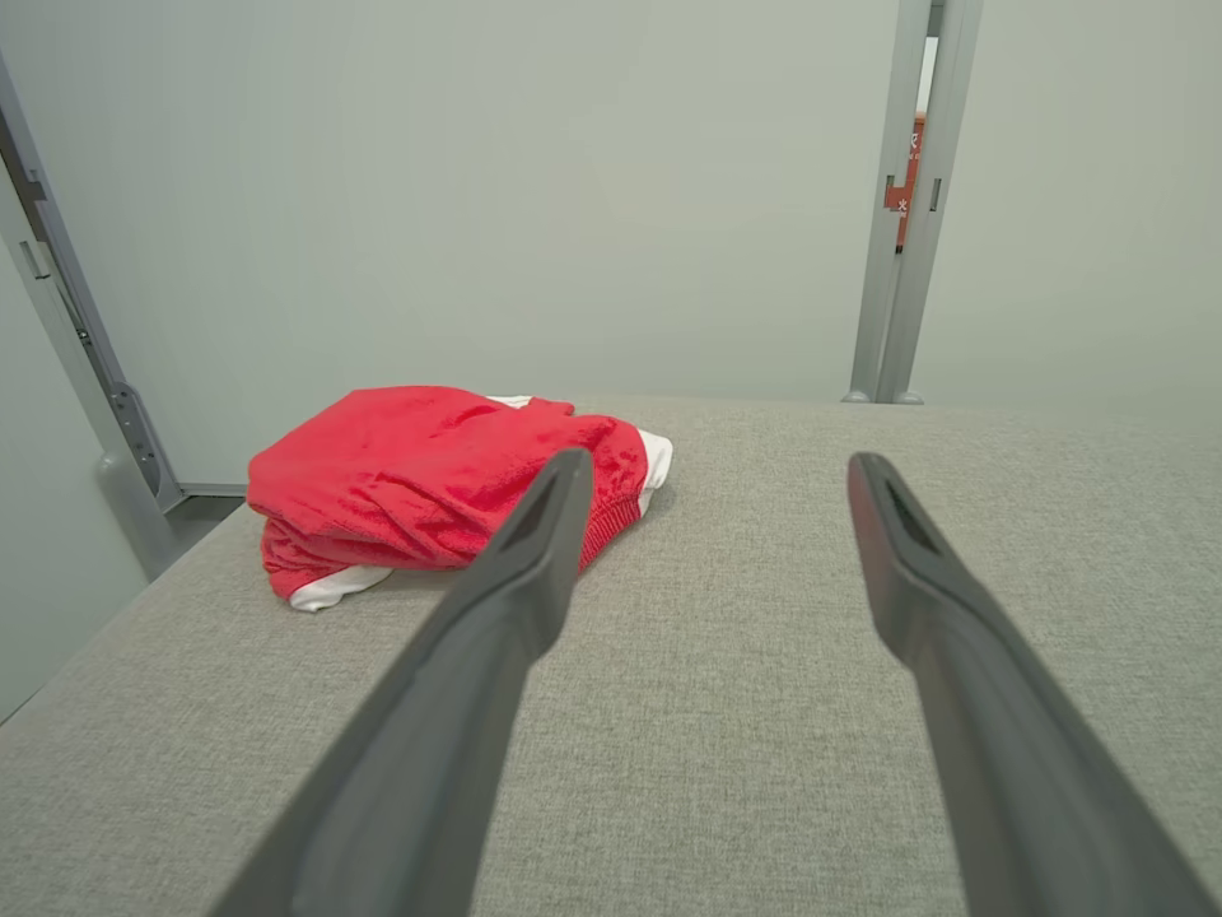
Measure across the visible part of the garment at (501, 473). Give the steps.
True size ≈ 19.5 cm
Opposite edges: (259, 512), (672, 447)
Size in the image = √((672 − 259)² + (512 − 447)²) = 418 px
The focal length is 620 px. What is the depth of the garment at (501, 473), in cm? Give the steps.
Distance from the camera = focal length × true size ÷ size in the image = 620 × 19.5 ÷ 418 = 28.9 cm
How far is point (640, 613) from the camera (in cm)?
27.7
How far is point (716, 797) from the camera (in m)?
0.209
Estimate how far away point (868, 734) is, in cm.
22.7
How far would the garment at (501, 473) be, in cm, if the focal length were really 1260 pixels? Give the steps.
Distance from the camera = focal length × true size ÷ size in the image = 1260 × 19.5 ÷ 418 = 58.8 cm
